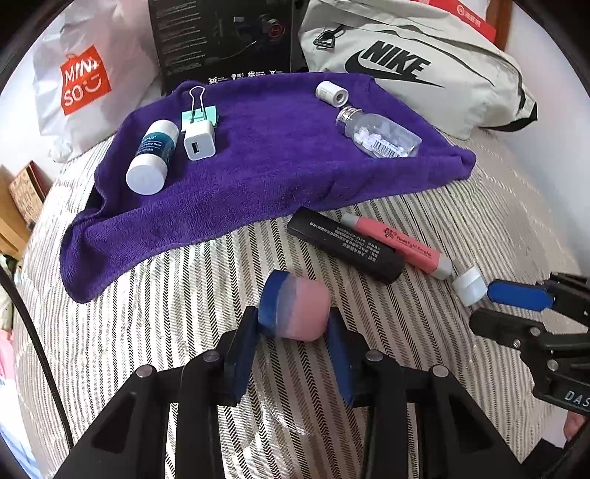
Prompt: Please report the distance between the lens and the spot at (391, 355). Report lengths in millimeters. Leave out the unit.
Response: 114

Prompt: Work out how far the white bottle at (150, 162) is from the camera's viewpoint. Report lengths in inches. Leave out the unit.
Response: 5.5

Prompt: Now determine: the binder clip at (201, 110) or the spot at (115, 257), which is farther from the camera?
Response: binder clip at (201, 110)

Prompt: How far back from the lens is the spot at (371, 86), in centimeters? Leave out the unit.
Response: 22.9

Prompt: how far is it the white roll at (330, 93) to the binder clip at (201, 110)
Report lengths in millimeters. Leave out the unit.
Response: 153

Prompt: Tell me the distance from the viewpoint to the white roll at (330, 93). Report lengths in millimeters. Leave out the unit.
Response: 219

